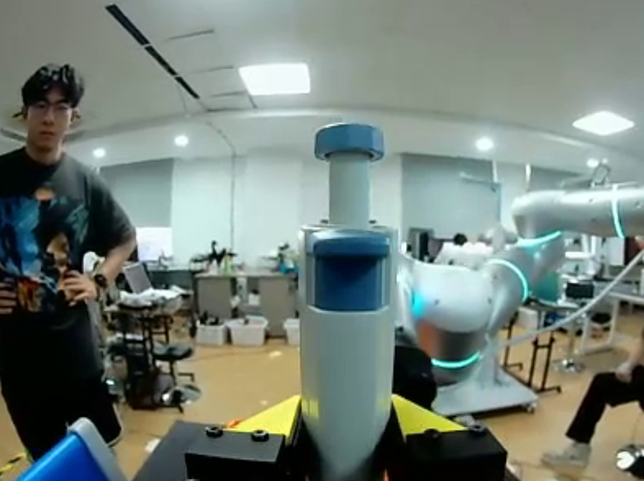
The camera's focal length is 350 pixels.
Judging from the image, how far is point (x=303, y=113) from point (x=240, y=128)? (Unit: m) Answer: Looks like 0.90 m.
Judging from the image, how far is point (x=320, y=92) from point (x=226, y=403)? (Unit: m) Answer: Looks like 2.98 m.
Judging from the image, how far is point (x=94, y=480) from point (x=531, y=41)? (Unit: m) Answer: Looks like 2.93 m.
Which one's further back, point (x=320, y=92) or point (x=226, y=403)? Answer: It's point (x=320, y=92).
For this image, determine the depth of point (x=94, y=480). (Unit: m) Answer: I'd estimate 0.19 m.
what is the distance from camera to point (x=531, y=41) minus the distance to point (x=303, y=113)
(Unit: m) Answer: Around -1.81 m, I think.
